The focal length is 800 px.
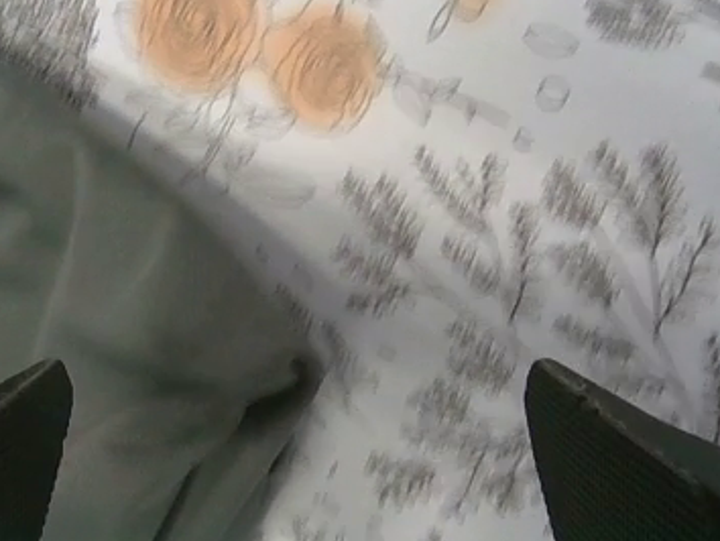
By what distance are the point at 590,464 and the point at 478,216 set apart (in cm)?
7.9

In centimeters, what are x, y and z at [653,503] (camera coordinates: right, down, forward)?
(3.5, 2.8, 9.7)

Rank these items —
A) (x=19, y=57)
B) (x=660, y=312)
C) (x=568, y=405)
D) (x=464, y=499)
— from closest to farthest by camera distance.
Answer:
(x=568, y=405), (x=660, y=312), (x=464, y=499), (x=19, y=57)

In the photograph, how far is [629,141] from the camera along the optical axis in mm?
171

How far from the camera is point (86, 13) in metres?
0.222

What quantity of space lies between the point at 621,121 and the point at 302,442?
0.111 meters

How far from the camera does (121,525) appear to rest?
7.38 inches

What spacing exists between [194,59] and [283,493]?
119 millimetres

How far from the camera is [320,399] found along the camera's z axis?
20.7 centimetres

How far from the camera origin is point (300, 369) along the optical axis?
0.192 metres

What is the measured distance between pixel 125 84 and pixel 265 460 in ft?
0.362

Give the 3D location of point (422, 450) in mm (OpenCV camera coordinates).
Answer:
(15, 44, 197)

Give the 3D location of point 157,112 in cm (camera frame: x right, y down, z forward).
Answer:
(-5.6, -4.3, 21.7)

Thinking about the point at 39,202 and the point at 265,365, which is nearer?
the point at 265,365

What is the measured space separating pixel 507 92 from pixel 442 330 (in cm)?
5.7

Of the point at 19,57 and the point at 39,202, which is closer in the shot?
the point at 39,202

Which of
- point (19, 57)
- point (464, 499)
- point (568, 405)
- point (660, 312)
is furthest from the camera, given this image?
point (19, 57)

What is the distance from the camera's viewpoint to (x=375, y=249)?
196 millimetres

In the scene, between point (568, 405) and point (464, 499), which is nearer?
point (568, 405)

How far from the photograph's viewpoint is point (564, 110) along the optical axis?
17.5 cm

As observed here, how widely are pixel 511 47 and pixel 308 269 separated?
0.072m

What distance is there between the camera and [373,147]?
0.634 feet

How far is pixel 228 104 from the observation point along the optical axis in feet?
0.681
